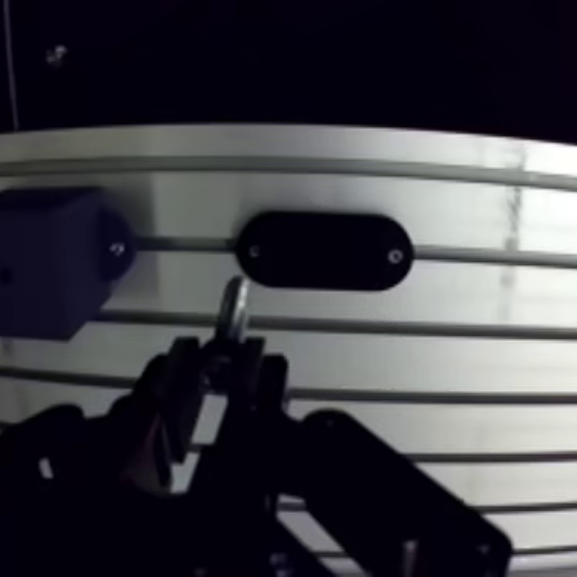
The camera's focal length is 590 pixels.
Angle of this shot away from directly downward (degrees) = 19 degrees
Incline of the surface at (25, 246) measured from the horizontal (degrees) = 1 degree
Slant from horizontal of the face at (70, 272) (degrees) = 86 degrees
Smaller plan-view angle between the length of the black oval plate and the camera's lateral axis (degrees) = 1 degree
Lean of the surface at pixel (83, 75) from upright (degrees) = 90 degrees
